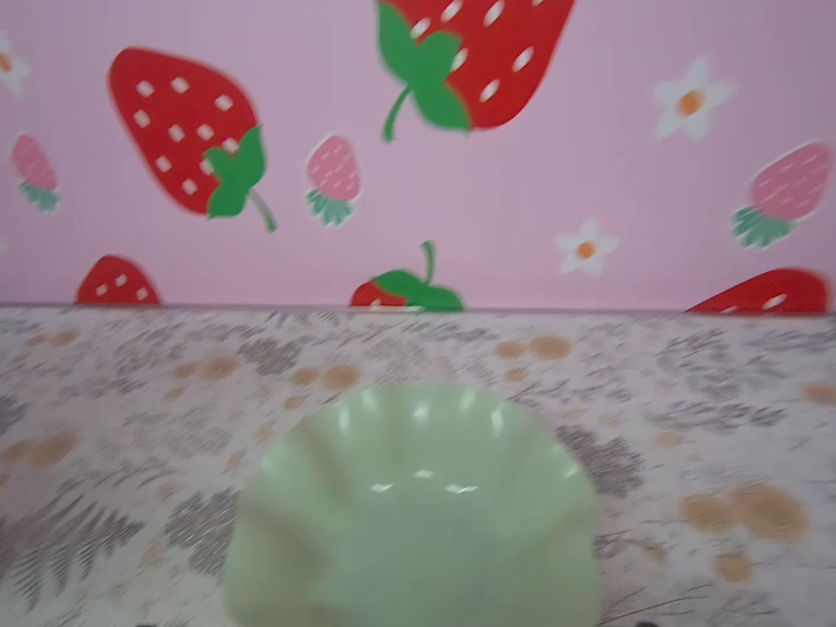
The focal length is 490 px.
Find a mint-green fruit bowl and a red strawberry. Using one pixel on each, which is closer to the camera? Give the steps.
Mint-green fruit bowl: pixel (414, 564), depth ≈ 34.1 cm
Red strawberry: pixel (472, 9), depth ≈ 43.4 cm
Compare the depths: 34.1 < 43.4
Closer to the camera: mint-green fruit bowl
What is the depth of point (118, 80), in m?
0.55
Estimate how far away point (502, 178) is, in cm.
51.0
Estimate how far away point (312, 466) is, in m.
0.36
